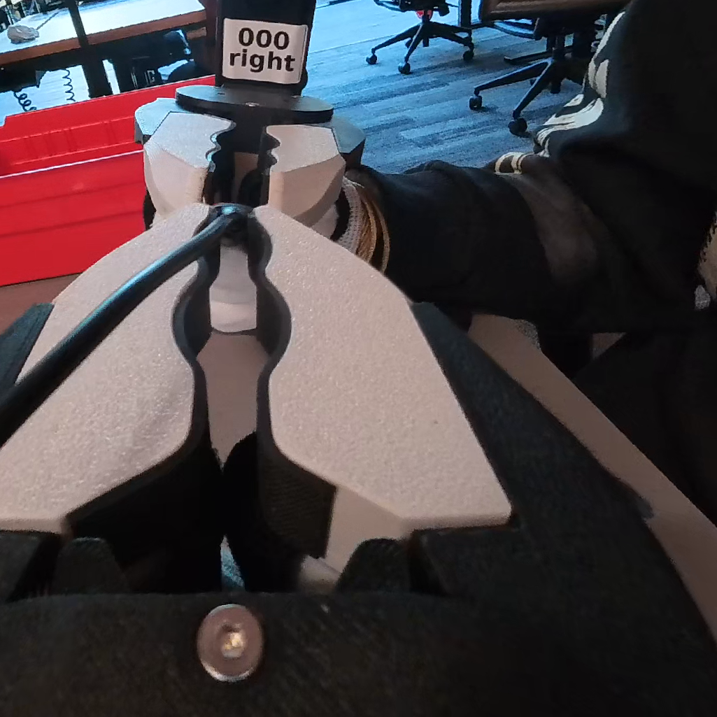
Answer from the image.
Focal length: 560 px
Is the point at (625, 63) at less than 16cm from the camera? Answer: nope
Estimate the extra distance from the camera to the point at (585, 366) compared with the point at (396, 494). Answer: It's 36.9cm farther away.
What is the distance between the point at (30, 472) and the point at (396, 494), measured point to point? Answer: Close to 4.4cm.
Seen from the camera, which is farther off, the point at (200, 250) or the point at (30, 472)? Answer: The point at (200, 250) is further away.
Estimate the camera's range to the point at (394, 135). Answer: 253.9cm, roughly.
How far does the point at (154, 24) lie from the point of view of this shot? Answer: The point at (154, 24) sits about 140.3cm away.
